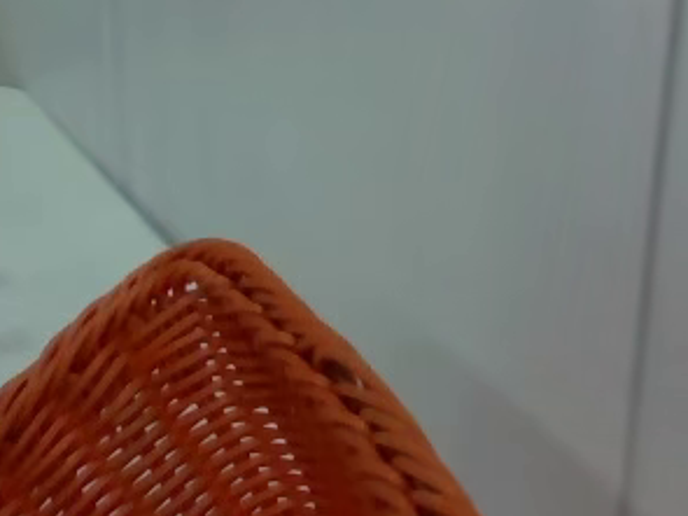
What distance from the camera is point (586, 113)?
398mm

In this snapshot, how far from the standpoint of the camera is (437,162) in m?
0.48

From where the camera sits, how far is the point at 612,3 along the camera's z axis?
37.4 cm

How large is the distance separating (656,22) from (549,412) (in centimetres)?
14.5

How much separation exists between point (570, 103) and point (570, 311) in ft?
0.22

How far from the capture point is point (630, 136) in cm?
38.3

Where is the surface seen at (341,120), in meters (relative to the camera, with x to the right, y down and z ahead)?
(-0.001, -0.052, 0.531)

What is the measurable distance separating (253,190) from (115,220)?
0.655 feet

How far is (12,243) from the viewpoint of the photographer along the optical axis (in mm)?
788

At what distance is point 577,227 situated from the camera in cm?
41.7

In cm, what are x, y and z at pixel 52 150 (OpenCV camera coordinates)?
(-18.6, -6.8, 89.0)

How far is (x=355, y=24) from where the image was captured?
50.1 cm

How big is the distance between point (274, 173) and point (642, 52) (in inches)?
10.14

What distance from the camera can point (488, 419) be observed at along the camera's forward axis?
1.616 feet

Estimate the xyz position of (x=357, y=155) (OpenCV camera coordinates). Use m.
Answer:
(0.005, -0.038, 0.527)

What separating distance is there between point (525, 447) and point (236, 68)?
223mm

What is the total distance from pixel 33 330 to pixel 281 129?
0.20 metres

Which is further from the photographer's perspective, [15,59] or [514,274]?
[15,59]

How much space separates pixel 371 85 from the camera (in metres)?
0.50

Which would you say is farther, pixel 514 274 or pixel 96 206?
pixel 96 206
